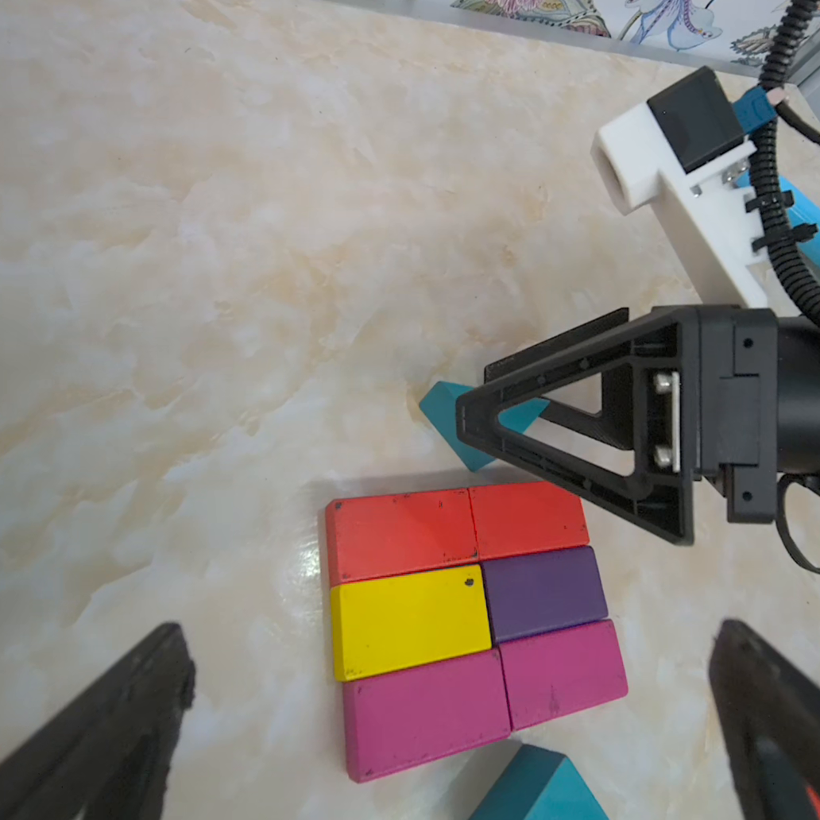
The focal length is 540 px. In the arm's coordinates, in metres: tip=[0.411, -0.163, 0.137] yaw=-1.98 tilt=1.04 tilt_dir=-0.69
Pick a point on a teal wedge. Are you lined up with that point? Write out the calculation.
Teal wedge: at (531, 795)
Going straight down, the gripper lands at: (307, 661)
Error right in the picture ≈ 0.077 m
Error up in the picture ≈ -0.039 m
Picture right, in the arm's axes = (cos(yaw), sin(yaw)) = (cos(-1.98), sin(-1.98)) = (-0.398, -0.917)
Picture up, in the arm's axes = (-sin(yaw), cos(yaw)) = (0.917, -0.398)
Move = error right × picture right + error up × picture up = 0.077 × (-0.398, -0.917) + (-0.039) × (0.917, -0.398) = (-0.066, -0.055) m
New position = tip + move = (0.411, -0.163) + (-0.066, -0.055) = (0.345, -0.218) m
Length of the move = √((-0.066)² + (-0.055)²) = 0.086 m
Lined up (within 0.02 m)? 0.086 ≥ 0.02, so no
